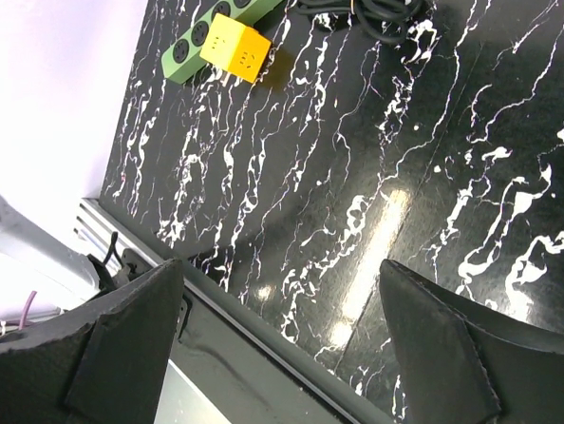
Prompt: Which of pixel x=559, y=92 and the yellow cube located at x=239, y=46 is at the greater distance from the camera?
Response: The yellow cube located at x=239, y=46.

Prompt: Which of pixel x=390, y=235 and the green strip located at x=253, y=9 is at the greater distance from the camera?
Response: The green strip located at x=253, y=9.

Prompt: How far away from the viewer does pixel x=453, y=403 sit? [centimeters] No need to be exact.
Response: ~8 centimeters.

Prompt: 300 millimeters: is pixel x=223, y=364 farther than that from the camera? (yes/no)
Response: Yes.

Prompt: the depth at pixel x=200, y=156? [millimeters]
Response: ~576 millimeters.

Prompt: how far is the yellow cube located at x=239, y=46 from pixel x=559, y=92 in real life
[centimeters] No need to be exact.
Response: ~34 centimeters.

